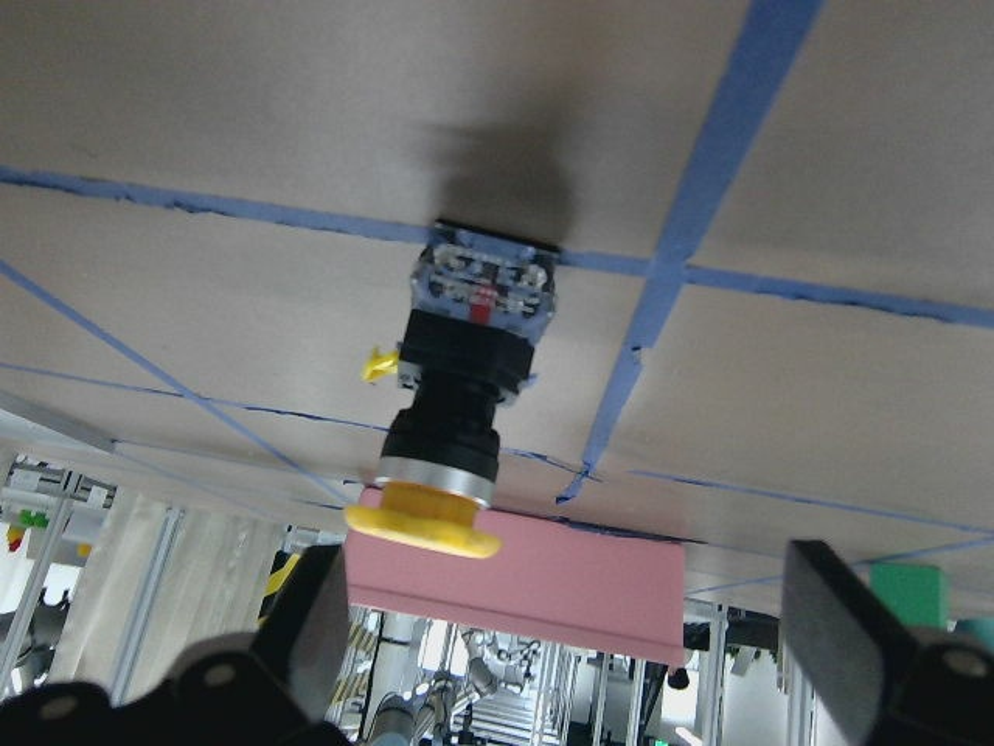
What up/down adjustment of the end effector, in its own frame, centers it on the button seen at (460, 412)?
up: 2.5 cm
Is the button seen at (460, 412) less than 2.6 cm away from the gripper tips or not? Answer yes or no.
no
